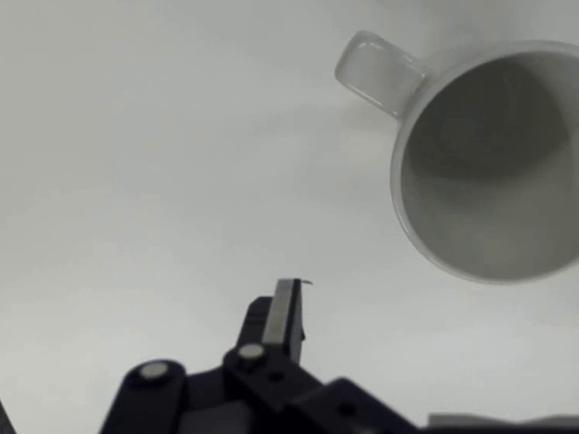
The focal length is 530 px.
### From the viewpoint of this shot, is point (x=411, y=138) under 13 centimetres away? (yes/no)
no

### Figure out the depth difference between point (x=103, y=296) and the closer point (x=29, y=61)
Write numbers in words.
six centimetres

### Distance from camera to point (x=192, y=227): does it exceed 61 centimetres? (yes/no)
no

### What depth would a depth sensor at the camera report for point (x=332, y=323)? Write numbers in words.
thirty-four centimetres

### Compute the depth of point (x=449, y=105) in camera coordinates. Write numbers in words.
twenty-seven centimetres

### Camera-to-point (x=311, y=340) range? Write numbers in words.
thirty-five centimetres

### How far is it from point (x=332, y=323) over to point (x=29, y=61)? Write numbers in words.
twenty-two centimetres

